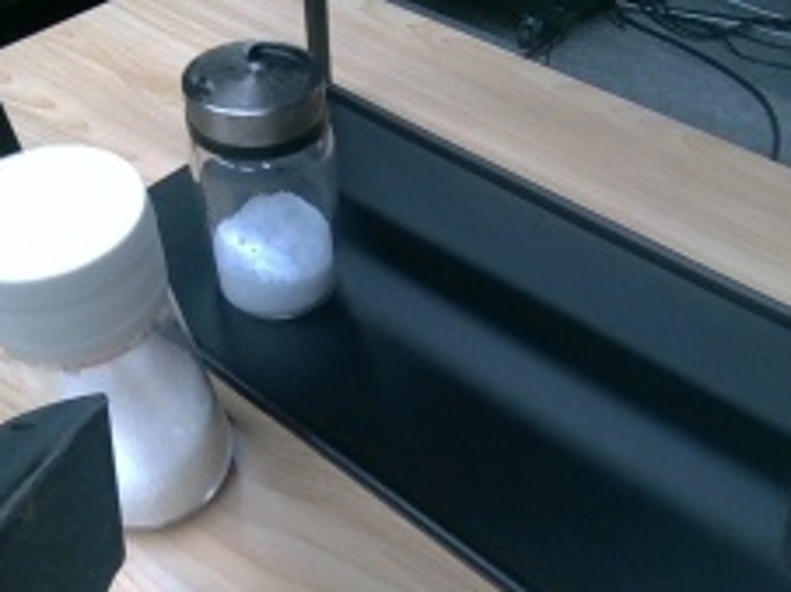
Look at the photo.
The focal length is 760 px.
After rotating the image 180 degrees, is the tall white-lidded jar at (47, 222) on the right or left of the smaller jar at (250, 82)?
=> right
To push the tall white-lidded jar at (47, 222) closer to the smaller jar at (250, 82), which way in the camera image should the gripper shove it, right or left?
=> right
